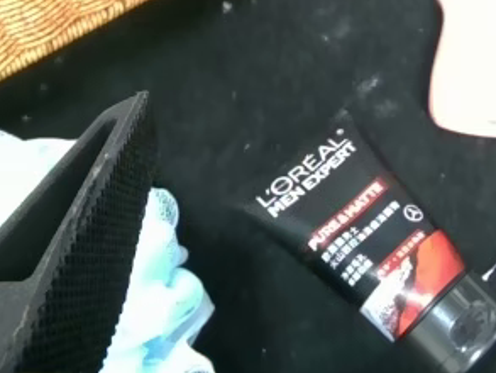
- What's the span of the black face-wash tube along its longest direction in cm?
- ~12.1cm
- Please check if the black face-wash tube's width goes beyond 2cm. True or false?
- true
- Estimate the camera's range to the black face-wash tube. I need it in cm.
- ~25.4cm
